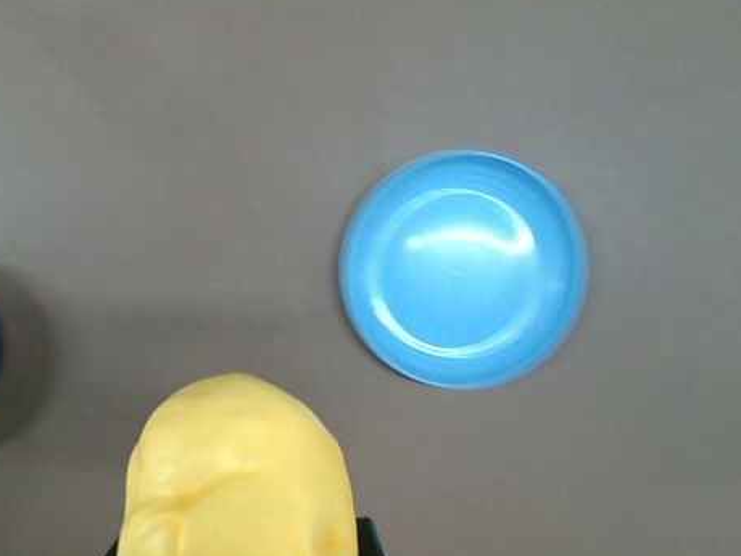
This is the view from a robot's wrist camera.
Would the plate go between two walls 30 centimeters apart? Yep
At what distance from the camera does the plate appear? 53.3 centimeters
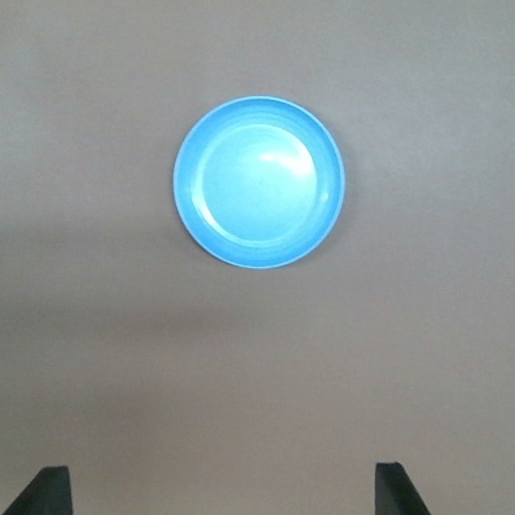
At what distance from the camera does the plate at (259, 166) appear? 61.1 centimeters
